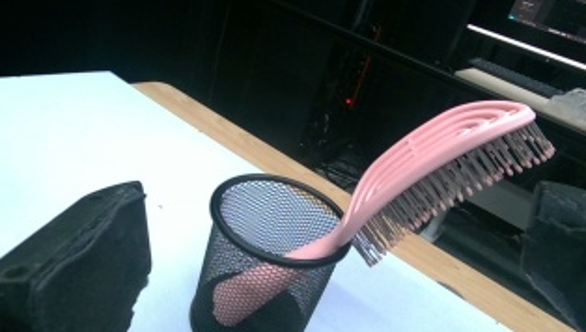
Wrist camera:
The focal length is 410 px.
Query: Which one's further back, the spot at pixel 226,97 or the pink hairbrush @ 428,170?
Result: spot at pixel 226,97
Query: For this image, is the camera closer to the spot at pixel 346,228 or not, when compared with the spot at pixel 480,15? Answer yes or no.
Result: yes
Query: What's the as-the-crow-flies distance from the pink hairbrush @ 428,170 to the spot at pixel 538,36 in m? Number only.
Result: 1.46
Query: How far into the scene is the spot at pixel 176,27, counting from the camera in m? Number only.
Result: 1.45
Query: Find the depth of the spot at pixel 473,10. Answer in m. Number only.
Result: 1.43
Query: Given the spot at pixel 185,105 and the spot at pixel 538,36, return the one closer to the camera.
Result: spot at pixel 185,105
